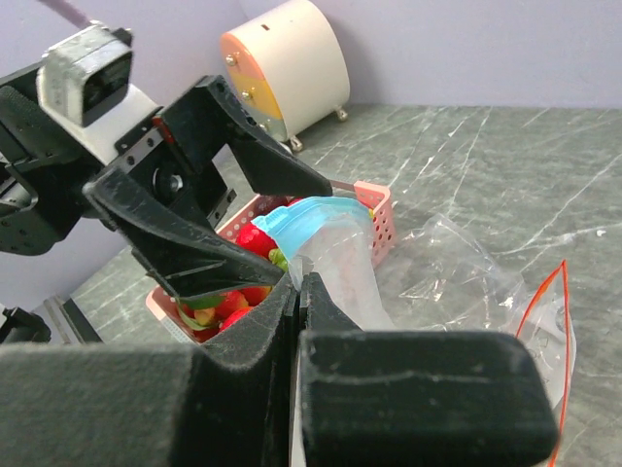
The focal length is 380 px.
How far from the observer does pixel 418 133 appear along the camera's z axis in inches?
27.59

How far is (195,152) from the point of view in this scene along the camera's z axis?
0.911ft

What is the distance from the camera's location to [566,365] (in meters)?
0.331

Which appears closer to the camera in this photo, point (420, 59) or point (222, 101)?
point (222, 101)

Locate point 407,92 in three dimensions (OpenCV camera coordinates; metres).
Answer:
(0.183, -0.282, 0.778)

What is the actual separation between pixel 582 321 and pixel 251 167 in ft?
1.116

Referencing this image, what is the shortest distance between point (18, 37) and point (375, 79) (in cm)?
64.8

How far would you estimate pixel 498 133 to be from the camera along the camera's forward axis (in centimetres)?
61.4

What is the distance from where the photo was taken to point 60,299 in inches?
30.07

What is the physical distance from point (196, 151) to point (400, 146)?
0.488 meters

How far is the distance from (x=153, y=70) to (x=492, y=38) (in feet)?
2.142

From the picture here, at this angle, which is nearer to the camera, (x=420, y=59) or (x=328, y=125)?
(x=420, y=59)

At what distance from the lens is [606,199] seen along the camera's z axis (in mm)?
449

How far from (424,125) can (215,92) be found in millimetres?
526

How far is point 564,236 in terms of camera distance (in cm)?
43.4

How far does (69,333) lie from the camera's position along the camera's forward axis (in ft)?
2.154

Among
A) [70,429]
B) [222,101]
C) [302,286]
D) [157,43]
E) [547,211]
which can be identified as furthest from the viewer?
[157,43]

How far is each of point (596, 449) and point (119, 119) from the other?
1.374 ft

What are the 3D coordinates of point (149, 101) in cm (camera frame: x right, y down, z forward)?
(-11.5, -8.8, 25.9)

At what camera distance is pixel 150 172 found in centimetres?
25.5

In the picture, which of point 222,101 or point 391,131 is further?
point 391,131

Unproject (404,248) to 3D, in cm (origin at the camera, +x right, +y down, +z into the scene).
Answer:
(11.5, 2.3, 50.8)

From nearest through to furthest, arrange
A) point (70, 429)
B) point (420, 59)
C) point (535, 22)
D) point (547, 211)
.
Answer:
point (70, 429) < point (547, 211) < point (535, 22) < point (420, 59)
